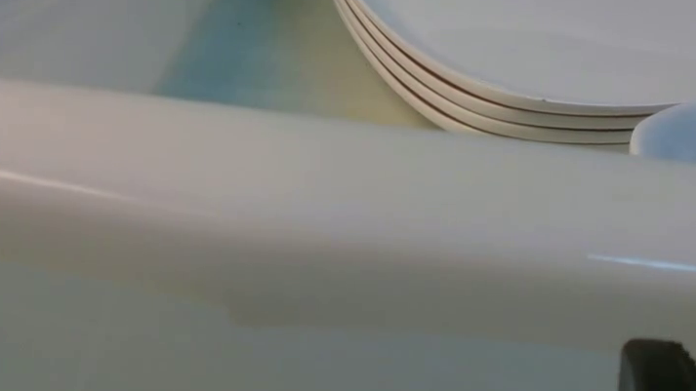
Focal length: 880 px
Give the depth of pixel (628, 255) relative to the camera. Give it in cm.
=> 13.0 cm
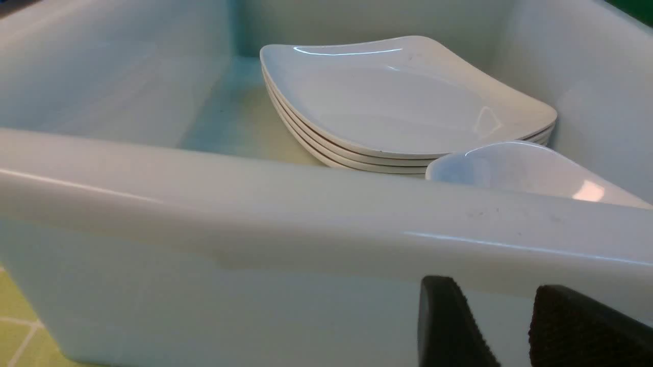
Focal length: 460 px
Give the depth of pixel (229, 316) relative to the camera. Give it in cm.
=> 18.1 cm
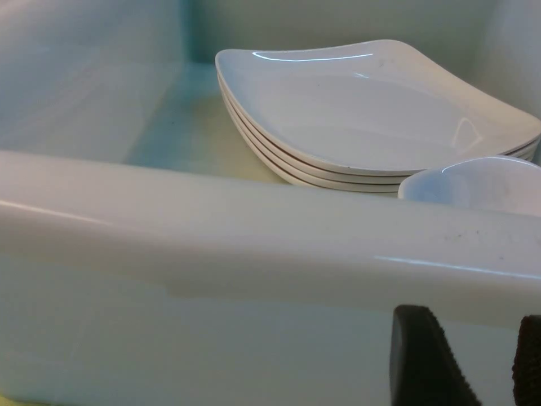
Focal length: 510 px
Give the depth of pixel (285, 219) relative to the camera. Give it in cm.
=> 13.9 cm
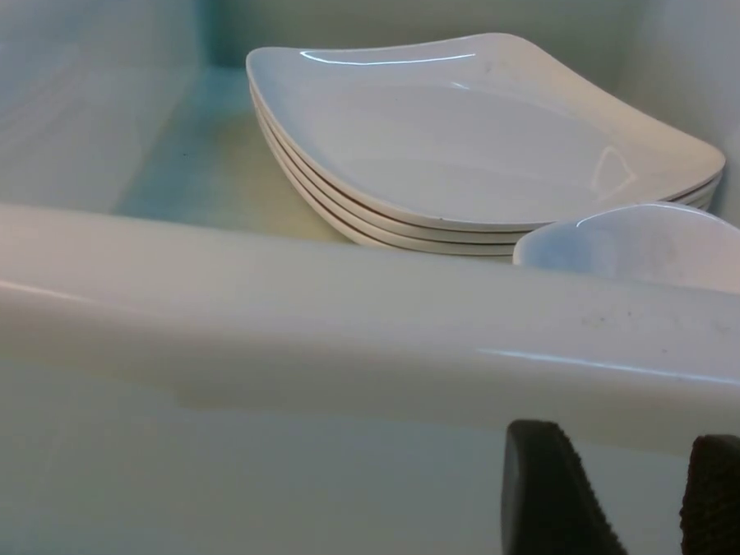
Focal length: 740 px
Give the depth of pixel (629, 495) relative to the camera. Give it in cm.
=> 16.1 cm
